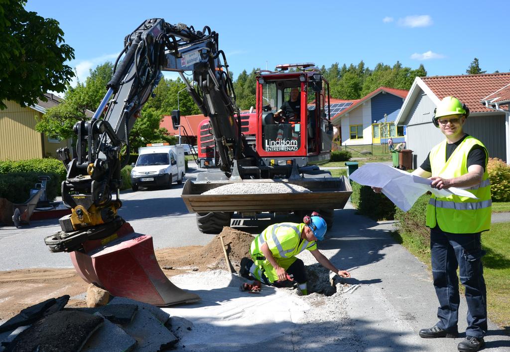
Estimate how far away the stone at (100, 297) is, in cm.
559.8
